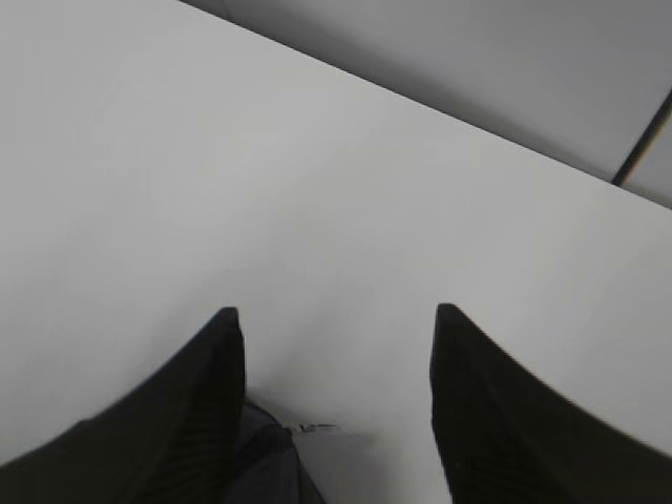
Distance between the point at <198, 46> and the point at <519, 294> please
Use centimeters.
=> Around 36.1 cm, point to point.
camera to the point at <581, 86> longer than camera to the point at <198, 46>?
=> no
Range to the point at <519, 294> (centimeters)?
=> Estimated at 33.4 cm.
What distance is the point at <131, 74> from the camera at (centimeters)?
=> About 48.8 cm from the camera.
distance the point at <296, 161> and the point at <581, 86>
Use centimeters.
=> It's about 20.8 cm.
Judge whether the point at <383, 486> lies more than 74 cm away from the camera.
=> no
